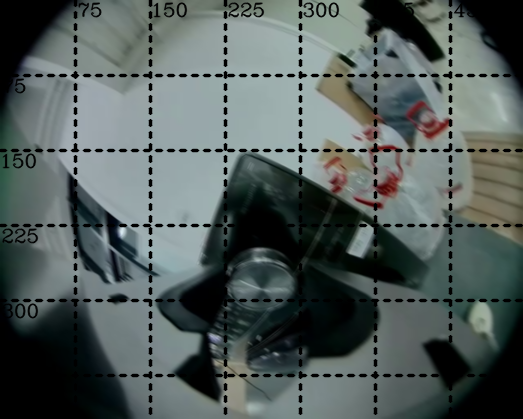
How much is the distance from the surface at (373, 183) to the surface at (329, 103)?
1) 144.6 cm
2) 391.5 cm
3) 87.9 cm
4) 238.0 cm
3) 87.9 cm

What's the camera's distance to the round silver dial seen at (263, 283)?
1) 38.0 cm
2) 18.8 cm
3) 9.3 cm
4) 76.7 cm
3) 9.3 cm

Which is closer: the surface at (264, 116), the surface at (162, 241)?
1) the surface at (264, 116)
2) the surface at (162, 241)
1) the surface at (264, 116)

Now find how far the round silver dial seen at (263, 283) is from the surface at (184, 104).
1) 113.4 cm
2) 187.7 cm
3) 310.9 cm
1) 113.4 cm

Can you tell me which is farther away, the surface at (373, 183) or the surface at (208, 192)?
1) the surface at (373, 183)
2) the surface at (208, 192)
2) the surface at (208, 192)

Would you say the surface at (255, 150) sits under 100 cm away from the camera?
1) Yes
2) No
1) Yes

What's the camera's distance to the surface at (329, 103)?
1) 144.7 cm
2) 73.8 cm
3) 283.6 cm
2) 73.8 cm

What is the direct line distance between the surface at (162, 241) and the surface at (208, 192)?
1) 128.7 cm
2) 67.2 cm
2) 67.2 cm

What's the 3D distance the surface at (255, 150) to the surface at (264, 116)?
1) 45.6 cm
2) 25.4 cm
2) 25.4 cm

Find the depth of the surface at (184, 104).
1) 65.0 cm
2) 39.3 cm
1) 65.0 cm

